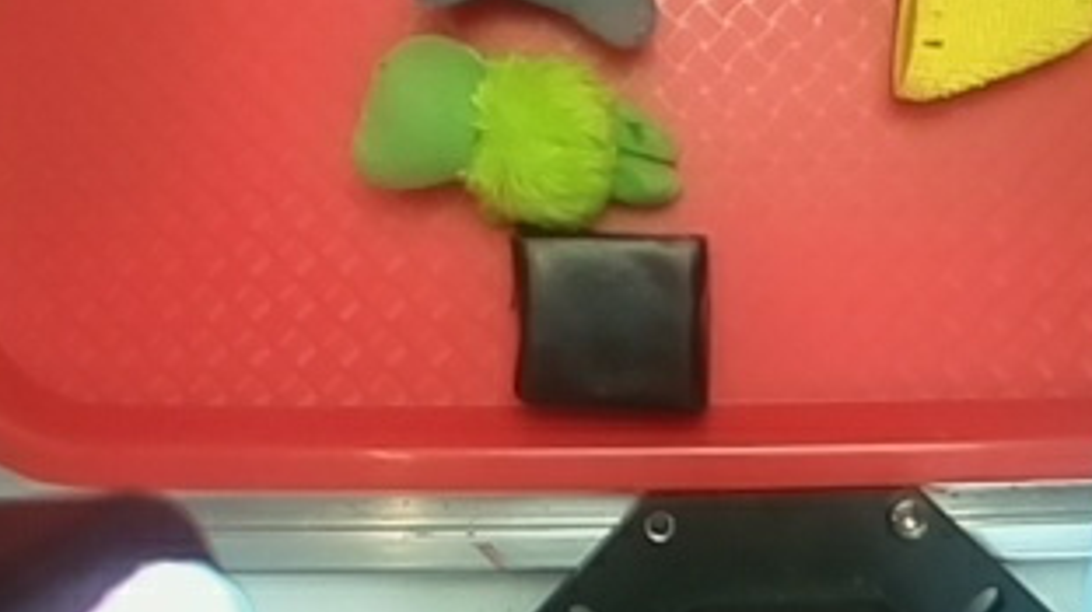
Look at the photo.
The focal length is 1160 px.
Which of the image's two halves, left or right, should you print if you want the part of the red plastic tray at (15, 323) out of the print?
right
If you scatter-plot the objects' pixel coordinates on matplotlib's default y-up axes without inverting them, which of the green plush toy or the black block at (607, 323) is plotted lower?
the green plush toy
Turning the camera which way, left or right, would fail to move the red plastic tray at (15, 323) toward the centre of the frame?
right
